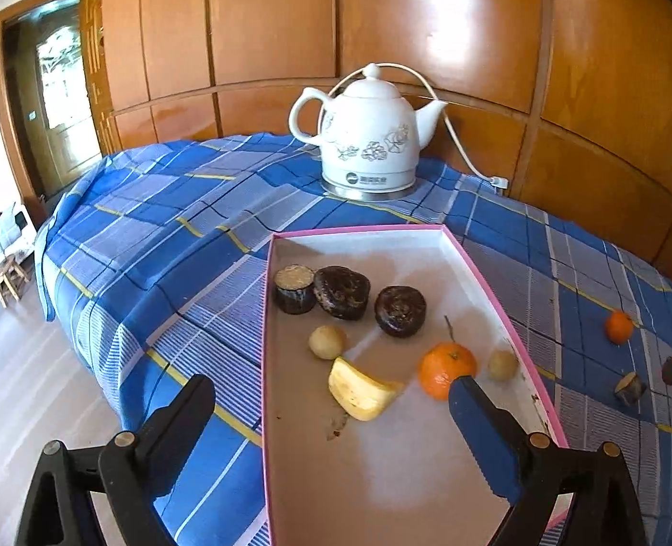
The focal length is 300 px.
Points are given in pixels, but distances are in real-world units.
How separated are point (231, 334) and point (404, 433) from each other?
6.18 inches

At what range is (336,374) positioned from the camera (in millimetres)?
178

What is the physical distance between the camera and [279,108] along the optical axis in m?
0.619

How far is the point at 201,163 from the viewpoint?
23.31 inches

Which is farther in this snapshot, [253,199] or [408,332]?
[253,199]

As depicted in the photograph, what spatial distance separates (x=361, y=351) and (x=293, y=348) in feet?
0.174

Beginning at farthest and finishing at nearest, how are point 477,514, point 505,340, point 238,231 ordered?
point 238,231
point 505,340
point 477,514

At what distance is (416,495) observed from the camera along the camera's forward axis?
13.6 cm

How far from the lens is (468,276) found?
0.261 metres

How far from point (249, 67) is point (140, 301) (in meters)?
0.634

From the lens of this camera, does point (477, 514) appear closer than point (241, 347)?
Yes

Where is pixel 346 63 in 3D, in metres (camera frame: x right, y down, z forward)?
(0.023, -0.424, 0.486)

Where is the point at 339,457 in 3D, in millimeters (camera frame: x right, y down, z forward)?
(2, 115, 158)

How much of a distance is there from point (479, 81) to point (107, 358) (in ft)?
2.167

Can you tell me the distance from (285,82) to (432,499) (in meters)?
0.742

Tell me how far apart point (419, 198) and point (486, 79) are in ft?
0.878

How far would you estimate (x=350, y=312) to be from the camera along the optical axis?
0.755ft

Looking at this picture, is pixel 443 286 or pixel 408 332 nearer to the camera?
pixel 408 332

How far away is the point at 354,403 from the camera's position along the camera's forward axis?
0.167 metres

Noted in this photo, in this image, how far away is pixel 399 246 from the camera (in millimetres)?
315

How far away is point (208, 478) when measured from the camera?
147 millimetres

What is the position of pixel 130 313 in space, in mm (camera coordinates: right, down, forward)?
(-185, 34, 216)

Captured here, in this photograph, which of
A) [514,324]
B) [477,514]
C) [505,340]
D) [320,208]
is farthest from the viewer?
[320,208]
